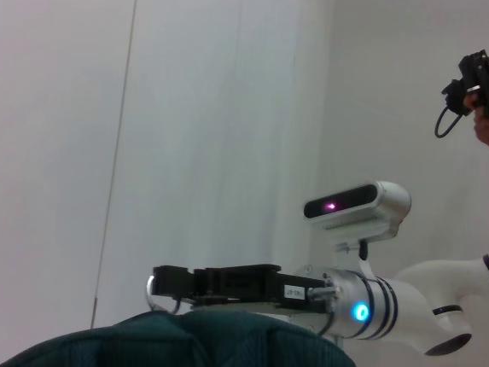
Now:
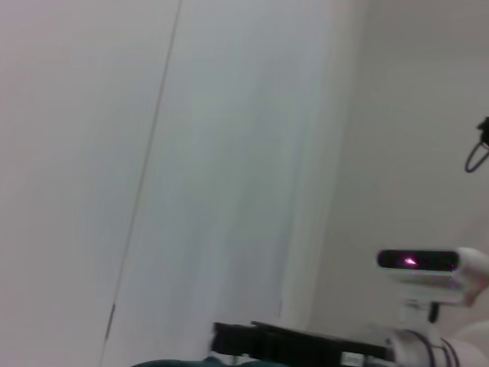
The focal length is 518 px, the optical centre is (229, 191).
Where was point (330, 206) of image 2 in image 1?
[317, 191]
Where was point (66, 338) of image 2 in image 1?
[54, 330]
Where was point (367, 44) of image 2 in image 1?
[341, 29]
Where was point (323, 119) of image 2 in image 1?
[301, 106]
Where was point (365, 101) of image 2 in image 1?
[344, 85]
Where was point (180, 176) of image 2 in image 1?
[157, 168]
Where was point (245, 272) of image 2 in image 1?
[233, 260]
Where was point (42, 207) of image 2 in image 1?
[17, 204]
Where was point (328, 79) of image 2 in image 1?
[303, 66]
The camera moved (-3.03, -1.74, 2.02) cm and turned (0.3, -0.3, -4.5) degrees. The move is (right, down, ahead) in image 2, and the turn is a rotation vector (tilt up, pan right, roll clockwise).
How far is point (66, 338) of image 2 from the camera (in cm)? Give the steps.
Match in image 1: (54, 330)
Lens distortion: small
Corrected for the turn = (54, 330) rotated by (-0.3, 0.3, 4.5) degrees = (46, 319)
Disparity in x = 46 - 66 = -20 px
Pixels from centre = 46 - 229 = -183 px
Depth = (focal length · move right - pixels from centre · move ahead) / disparity = (518 · (-3.03) - (-183) · 2.02) / (-20) = (-1569.54 - (-369.66)) / (-20) = -1199.88 / (-20) = 60.0 cm
